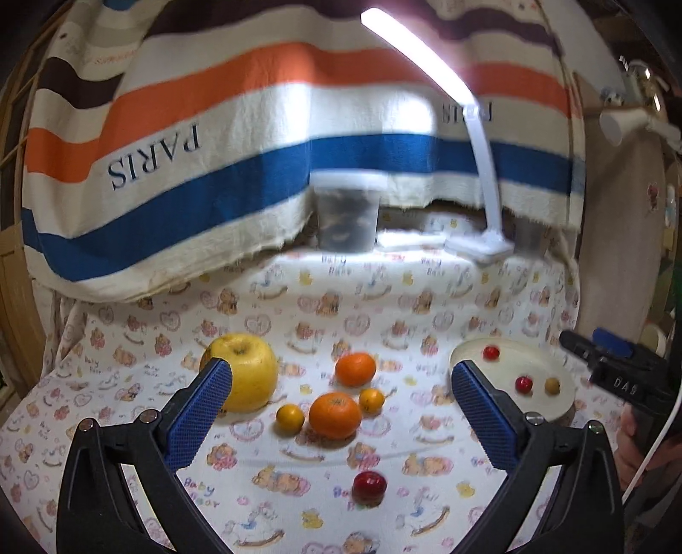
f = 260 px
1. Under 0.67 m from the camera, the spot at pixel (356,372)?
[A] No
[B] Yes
[B] Yes
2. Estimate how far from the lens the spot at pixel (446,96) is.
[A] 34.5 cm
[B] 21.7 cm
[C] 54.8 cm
[A] 34.5 cm
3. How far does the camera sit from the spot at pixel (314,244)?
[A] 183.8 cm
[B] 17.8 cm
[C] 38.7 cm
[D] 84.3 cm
[C] 38.7 cm
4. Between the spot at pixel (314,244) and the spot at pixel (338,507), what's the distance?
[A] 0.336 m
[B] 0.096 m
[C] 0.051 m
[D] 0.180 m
[A] 0.336 m
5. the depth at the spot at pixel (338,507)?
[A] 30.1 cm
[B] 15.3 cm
[B] 15.3 cm
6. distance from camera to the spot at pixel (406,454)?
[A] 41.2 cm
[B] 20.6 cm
[B] 20.6 cm
